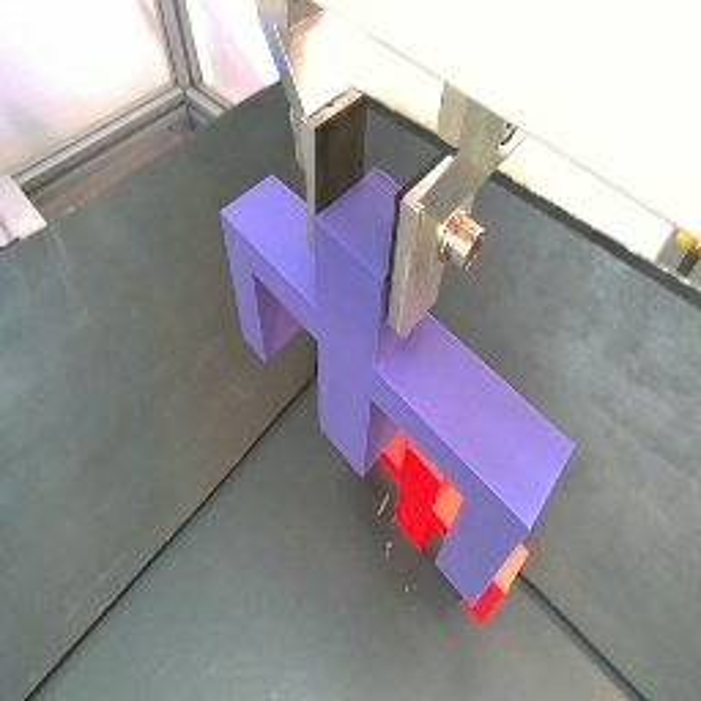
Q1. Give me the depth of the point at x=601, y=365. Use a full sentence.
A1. The distance between the lens and the point at x=601, y=365 is 12.9 inches.

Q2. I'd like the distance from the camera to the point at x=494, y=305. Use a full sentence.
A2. The depth at the point at x=494, y=305 is 14.5 inches.

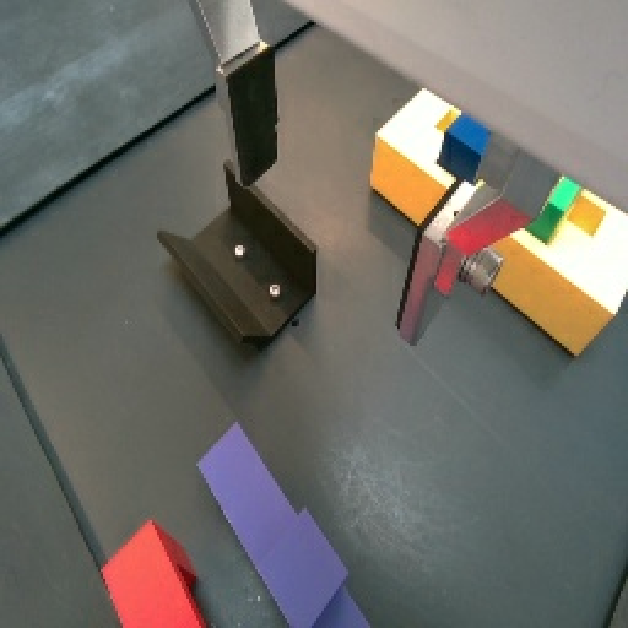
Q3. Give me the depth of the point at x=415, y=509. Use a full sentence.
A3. The distance between the lens and the point at x=415, y=509 is 11.0 inches.

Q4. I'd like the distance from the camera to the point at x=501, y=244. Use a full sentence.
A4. The depth at the point at x=501, y=244 is 12.9 inches.

